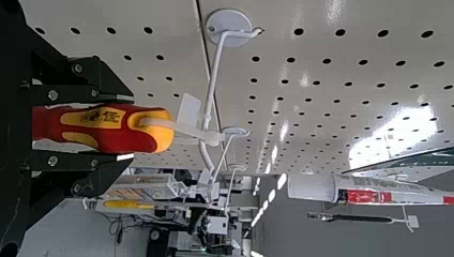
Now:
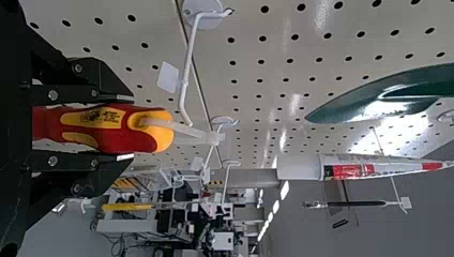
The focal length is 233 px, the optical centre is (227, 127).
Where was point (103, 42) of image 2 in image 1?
[114, 51]
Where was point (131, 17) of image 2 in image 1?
[147, 29]
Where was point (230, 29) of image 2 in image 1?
[256, 48]
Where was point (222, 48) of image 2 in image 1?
[244, 66]
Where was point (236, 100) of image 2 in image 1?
[251, 114]
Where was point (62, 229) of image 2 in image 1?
[62, 207]
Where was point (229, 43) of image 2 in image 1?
[253, 62]
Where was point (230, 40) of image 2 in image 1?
[255, 59]
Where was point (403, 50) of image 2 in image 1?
[442, 82]
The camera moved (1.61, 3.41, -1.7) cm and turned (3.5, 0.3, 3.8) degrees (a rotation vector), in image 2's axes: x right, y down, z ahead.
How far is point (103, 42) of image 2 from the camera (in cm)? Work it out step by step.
Match in image 1: (114, 51)
Lens distortion: small
Without the rotation = (114, 51) rotated by (-3.5, -0.3, -3.8) degrees = (110, 74)
Parallax in y = 74 - 42 = 32 px
Pixels from centre = 74 - 127 = -53 px
Depth = (focal length * move down - pixels from centre * move ahead) / parallax = (233 * 3.41 - (-53) * (-1.7)) / 32 = (794.53 - 90.1) / 32 = 704.43 / 32 = 22.0 cm
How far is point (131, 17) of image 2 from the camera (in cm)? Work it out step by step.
Match in image 1: (147, 29)
Lens distortion: small
Without the rotation = (147, 29) rotated by (-3.5, -0.3, -3.8) degrees = (142, 51)
Parallax in y = 51 - 17 = 34 px
Pixels from centre = 51 - 127 = -76 px
Depth = (focal length * move down - pixels from centre * move ahead) / parallax = (233 * 3.41 - (-76) * (-1.7)) / 34 = (794.53 - 129.2) / 34 = 665.33 / 34 = 19.6 cm
